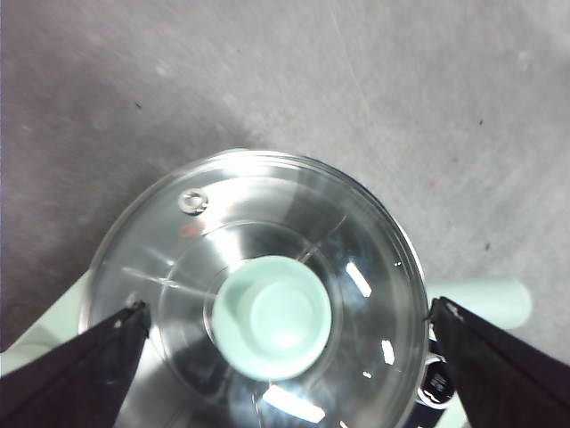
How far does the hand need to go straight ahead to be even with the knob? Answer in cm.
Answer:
1.7 cm
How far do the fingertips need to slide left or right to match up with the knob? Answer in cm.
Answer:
0.8 cm left
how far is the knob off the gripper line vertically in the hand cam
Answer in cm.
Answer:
1.3 cm down
